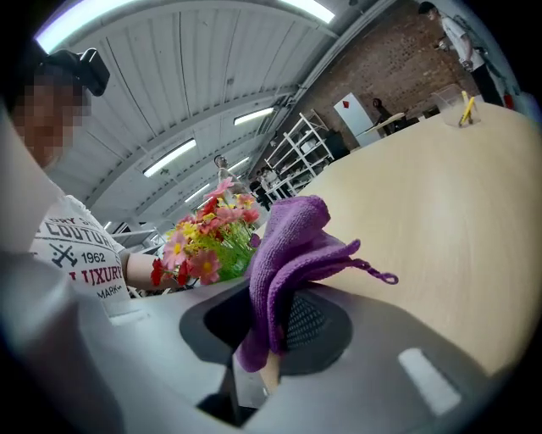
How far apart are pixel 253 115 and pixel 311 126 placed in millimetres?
1633

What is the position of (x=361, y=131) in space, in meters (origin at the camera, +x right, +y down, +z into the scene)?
(2.125, -1.883, 2.221)

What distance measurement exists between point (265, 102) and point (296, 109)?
1.251 metres

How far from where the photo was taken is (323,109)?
2980mm

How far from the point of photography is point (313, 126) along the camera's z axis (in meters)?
3.283

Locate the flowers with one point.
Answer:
(204, 242)

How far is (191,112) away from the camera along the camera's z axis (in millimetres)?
1883

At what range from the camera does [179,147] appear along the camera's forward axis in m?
2.089

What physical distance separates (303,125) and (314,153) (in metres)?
1.068

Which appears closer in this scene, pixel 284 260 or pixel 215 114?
pixel 284 260

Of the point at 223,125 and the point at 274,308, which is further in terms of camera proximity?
the point at 223,125

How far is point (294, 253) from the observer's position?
91 mm

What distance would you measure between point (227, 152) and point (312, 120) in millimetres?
3101

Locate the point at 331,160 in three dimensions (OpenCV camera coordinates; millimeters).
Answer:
(1980, -1674, 3546)

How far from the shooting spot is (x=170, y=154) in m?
2.033

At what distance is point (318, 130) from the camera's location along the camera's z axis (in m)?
3.437

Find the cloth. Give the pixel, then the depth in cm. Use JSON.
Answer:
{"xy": [292, 250], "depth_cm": 9.0}

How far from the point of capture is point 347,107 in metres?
2.063

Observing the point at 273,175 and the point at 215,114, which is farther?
the point at 273,175
